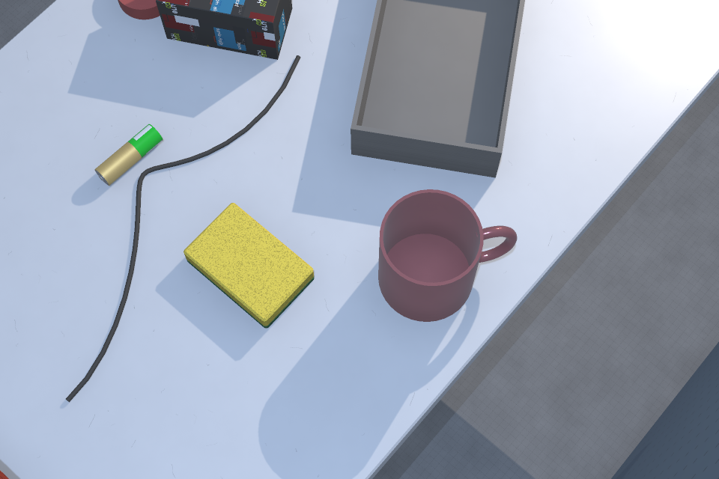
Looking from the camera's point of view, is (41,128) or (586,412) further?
(586,412)

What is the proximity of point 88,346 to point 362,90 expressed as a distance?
0.352 meters

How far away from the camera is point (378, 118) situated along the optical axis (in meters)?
1.143

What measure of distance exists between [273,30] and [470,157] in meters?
0.230

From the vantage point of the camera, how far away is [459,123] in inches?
44.91

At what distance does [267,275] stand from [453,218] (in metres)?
0.179

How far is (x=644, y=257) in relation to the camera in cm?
210.2

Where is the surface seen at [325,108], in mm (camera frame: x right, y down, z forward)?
(-34, -131, 1151)

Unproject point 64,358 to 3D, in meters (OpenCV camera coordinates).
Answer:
(-0.272, 0.110, 1.056)

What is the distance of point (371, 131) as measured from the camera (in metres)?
1.079

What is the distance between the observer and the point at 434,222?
3.506 feet

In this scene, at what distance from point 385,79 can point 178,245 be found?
26.8cm

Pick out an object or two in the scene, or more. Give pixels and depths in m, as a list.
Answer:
- sponge (249, 265): 1.063 m

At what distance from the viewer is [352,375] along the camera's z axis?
104.9 cm

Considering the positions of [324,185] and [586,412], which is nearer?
[324,185]

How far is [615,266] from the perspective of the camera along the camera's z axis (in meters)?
2.095

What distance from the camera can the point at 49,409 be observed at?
3.409ft

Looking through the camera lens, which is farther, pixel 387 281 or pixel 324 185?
pixel 324 185
